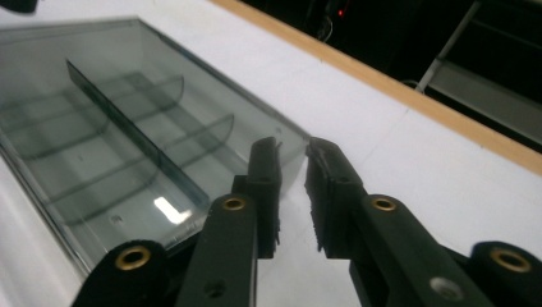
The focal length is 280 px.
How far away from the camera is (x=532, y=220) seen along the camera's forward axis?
0.720 ft

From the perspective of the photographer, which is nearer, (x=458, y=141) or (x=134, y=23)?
(x=134, y=23)

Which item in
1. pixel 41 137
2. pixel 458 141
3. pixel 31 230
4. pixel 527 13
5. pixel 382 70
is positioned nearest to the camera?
pixel 31 230

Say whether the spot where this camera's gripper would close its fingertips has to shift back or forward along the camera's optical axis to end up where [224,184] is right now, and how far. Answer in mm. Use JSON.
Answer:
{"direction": "forward", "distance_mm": 71}

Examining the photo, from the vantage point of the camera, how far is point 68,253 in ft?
0.444

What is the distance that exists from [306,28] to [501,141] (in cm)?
152.2

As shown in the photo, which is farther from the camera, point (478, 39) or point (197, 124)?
point (478, 39)

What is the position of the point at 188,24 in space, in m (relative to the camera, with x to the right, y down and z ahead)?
(-0.105, -0.164, 0.353)

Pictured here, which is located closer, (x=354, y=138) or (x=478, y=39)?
(x=354, y=138)

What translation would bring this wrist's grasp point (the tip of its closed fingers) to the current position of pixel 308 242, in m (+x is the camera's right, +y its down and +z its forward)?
(0.014, 0.047, 0.054)

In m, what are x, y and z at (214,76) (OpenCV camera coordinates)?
(-0.040, -0.055, 0.196)

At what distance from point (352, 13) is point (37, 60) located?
1913 mm

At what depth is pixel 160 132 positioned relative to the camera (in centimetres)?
20.5

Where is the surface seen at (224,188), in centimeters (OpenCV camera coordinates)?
(-3.0, 2.3, 18.1)

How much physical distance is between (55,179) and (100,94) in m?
0.062

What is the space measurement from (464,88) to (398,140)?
1.399 meters

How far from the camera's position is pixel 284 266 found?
0.153 meters

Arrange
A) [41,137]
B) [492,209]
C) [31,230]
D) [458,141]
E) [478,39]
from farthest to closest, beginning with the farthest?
[478,39], [458,141], [492,209], [41,137], [31,230]

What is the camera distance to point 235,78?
0.926ft

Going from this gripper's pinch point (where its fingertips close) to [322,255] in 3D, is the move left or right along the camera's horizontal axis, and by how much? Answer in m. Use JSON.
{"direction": "right", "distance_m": 0.022}

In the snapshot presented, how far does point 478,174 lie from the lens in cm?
24.9

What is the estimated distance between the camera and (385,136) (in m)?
0.262

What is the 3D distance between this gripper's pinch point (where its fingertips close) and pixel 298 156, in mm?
44

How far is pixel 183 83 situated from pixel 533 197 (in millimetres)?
314

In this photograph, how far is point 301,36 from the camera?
0.451m

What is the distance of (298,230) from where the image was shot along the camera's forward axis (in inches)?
6.72

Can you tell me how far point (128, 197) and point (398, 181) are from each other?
194mm
